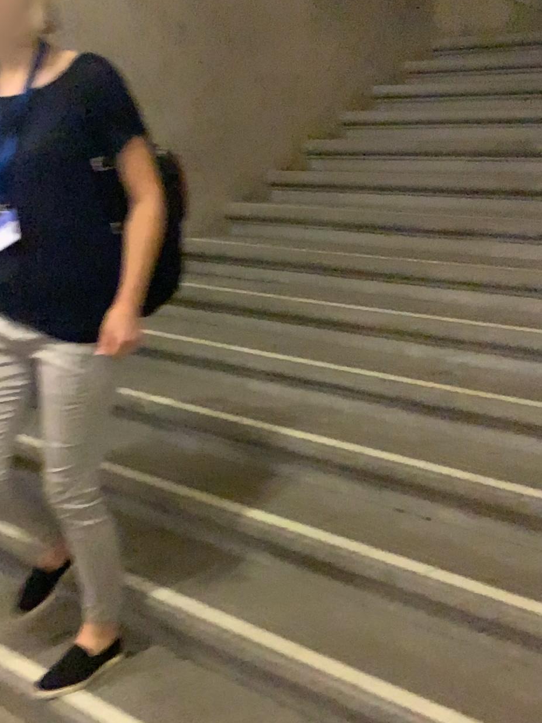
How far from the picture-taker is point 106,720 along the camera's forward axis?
85.5 inches

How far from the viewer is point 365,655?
89.3 inches

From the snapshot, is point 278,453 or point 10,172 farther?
point 278,453

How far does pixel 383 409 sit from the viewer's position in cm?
305

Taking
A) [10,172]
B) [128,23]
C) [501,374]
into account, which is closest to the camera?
[10,172]

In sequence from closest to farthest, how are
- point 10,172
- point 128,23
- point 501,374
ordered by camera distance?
point 10,172, point 501,374, point 128,23

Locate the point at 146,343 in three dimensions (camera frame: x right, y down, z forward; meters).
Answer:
(-0.51, -0.07, 3.81)

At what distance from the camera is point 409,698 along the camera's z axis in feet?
6.72

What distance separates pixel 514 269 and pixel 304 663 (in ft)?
6.16

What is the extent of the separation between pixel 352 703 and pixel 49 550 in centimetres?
102

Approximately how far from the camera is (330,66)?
4936mm

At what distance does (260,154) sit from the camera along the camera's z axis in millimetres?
4619

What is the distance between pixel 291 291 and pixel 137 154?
5.64 ft

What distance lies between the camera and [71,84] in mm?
2059

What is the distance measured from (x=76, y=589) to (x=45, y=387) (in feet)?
2.79

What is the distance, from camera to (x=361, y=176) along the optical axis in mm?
4445

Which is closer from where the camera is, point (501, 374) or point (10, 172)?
point (10, 172)

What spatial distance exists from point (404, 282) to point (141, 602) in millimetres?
1749

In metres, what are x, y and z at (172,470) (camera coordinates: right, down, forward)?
(-0.33, 0.36, 3.08)

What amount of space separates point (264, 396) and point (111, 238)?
4.26 feet

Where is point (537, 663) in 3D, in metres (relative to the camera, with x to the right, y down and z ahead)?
(0.61, 0.70, 2.16)

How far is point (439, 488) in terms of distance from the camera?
2669 mm

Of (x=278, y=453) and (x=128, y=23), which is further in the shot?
(x=128, y=23)
